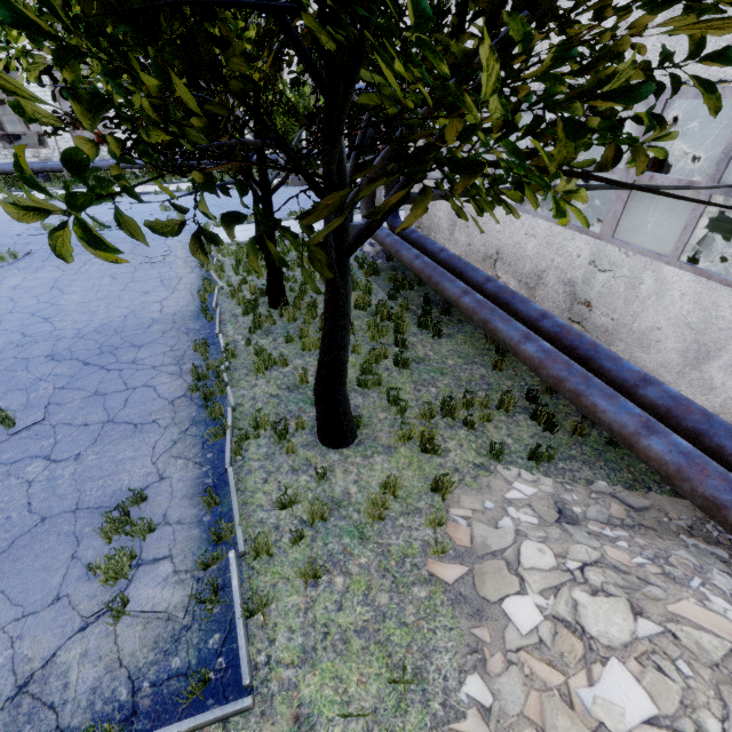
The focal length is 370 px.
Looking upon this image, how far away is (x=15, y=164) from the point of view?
1607mm

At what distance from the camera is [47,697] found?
3811 mm

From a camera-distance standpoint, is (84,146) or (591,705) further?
(591,705)

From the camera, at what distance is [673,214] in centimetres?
768

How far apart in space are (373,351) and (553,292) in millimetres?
4635

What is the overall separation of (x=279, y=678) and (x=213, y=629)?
3.20 ft

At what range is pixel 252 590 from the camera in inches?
183

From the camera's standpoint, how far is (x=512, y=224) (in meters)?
9.66

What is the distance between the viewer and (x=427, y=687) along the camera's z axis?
3887 mm

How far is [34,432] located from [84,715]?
5054 millimetres

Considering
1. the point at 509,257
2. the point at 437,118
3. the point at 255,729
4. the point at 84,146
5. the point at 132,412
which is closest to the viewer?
the point at 84,146

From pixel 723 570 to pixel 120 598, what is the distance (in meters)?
7.40

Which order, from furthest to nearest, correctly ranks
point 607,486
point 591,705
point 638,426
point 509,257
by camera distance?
1. point 509,257
2. point 607,486
3. point 638,426
4. point 591,705

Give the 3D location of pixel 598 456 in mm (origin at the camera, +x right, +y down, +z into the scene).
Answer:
(4071, 1591, 6402)

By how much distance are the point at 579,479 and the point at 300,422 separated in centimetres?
486

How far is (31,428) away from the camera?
687 centimetres

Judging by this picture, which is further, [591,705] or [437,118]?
[591,705]

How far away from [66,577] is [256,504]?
8.04 feet

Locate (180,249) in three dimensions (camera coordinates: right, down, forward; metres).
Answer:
(-7.54, -4.71, 14.84)

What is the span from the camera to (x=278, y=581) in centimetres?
473

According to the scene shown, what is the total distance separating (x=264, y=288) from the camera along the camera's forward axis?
11.9m

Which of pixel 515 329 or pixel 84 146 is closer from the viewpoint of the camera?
pixel 84 146

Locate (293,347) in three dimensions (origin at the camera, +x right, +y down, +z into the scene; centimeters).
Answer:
(-182, -47, 915)
